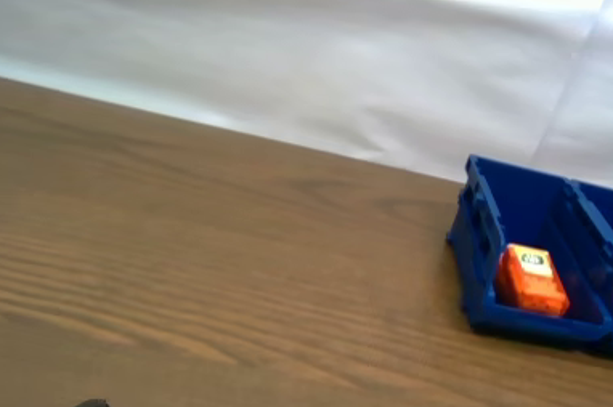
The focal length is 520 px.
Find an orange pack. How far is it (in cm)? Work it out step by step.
Location: (530, 287)
Edges: (499, 271), (563, 286)
Apparent size = √((563 − 499)² + (286 − 271)²) = 66 px
Actual size ≈ 4.8 cm
Depth = focal length × actual size ÷ apparent size = 520 × 4.8 ÷ 66 = 37.8 cm
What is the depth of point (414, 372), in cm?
34.9
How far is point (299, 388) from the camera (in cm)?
31.5
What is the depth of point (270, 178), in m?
0.533
